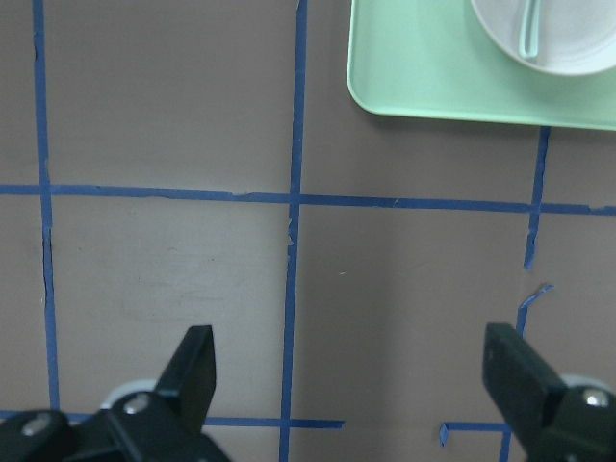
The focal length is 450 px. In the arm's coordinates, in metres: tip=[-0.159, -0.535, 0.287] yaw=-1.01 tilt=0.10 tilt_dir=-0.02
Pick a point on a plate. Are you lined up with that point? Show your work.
Plate: at (576, 42)
Going straight down, the gripper lands at: (318, 231)
Error right in the picture ≈ 0.246 m
Error up in the picture ≈ 0.175 m
Picture right, in the arm's axes = (cos(yaw), sin(yaw)) = (cos(-1.01), sin(-1.01)) = (0.532, -0.847)
Picture up, in the arm's axes = (-sin(yaw), cos(yaw)) = (0.847, 0.532)
Move = error right × picture right + error up × picture up = 0.246 × (0.532, -0.847) + 0.175 × (0.847, 0.532) = (0.279, -0.115) m
Target = tip + move = (-0.159, -0.535) + (0.279, -0.115) = (0.120, -0.650) m
Distance to move = √(0.279² + (-0.115)²) = 0.302 m
Lined up (within 0.02 m)? 0.302 ≥ 0.02, so no
